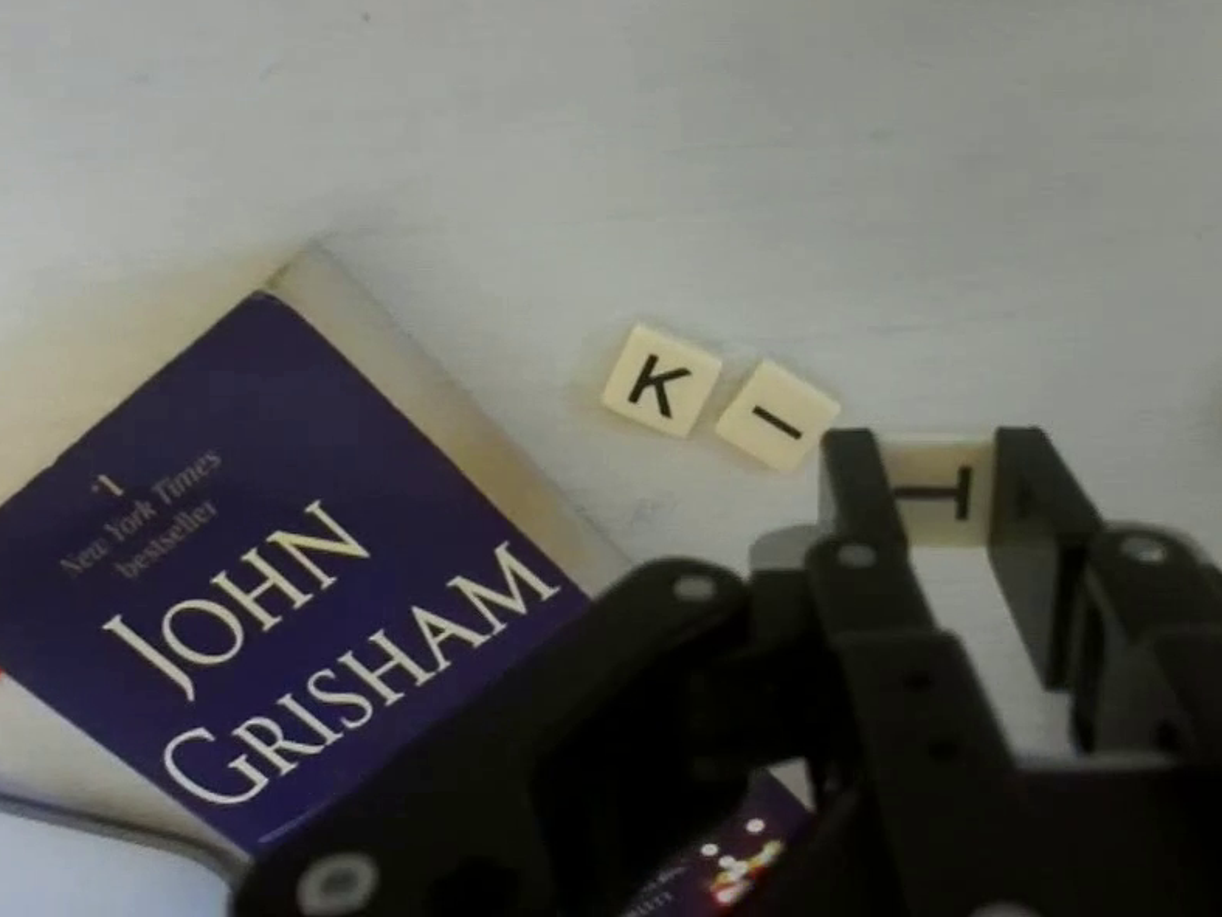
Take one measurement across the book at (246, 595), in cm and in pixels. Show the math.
Physical span ≈ 10.0 cm
Edge pixels: (86, 732), (471, 404)
Apparent span = √((471 - 86)² + (732 - 404)²) = 506 px
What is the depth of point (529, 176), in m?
0.202
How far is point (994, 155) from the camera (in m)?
0.199
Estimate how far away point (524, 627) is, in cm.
21.0
